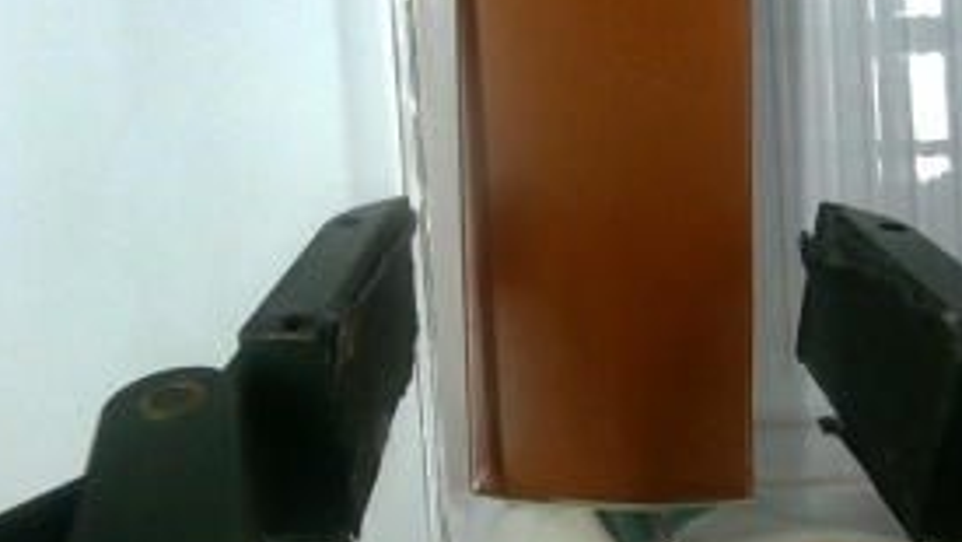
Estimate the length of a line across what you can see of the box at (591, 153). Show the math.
Real span ≈ 4.6 cm
Edge pixels: (463, 153), (750, 153)
Span in the image = 750 − 463 = 287 px
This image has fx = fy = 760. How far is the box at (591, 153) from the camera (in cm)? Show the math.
Distance from the camera = focal length × real span / span in the image = 760 × 4.6 / 287 = 12.2 cm
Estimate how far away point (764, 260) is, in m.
0.18
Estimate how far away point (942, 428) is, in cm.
7.2
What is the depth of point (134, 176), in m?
0.20
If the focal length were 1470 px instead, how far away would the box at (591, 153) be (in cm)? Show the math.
Distance from the camera = focal length × real span / span in the image = 1470 × 4.6 / 287 = 23.6 cm
